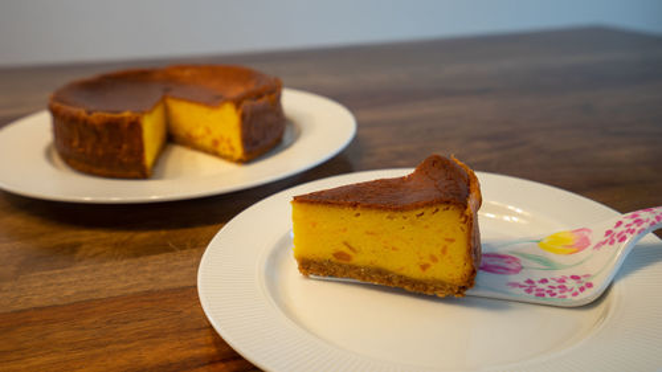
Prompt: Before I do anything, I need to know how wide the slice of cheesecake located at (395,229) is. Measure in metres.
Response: Approximately 0.055 m

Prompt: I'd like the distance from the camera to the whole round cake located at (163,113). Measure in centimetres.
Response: Approximately 73.4 cm

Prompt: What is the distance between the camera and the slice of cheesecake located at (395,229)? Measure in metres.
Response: Approximately 0.473 m

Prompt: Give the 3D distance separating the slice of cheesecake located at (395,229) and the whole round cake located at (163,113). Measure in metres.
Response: Approximately 0.320 m

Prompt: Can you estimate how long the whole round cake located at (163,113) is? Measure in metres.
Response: Approximately 0.168 m

